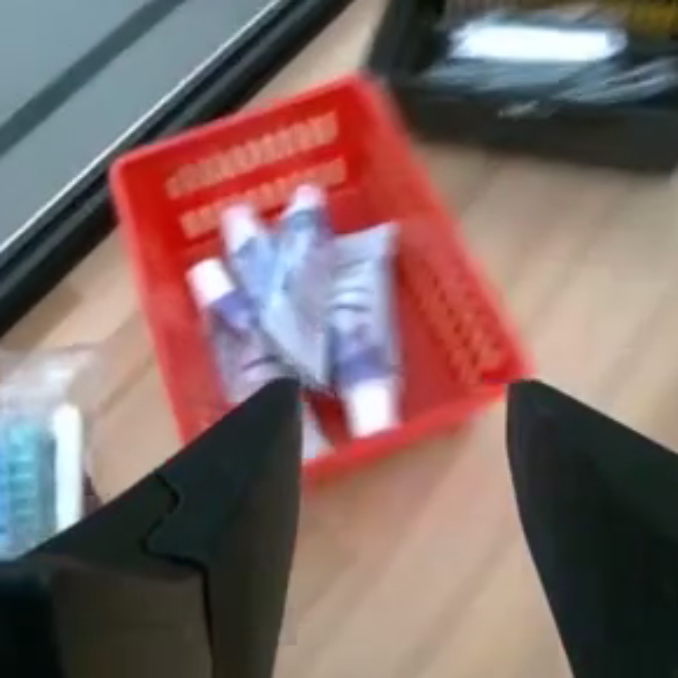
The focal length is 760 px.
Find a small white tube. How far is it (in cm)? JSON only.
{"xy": [363, 319], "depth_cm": 29.5}
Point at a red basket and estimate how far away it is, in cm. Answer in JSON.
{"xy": [326, 141], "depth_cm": 32.9}
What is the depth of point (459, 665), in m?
0.251
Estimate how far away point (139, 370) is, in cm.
31.7
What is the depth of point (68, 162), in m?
1.472
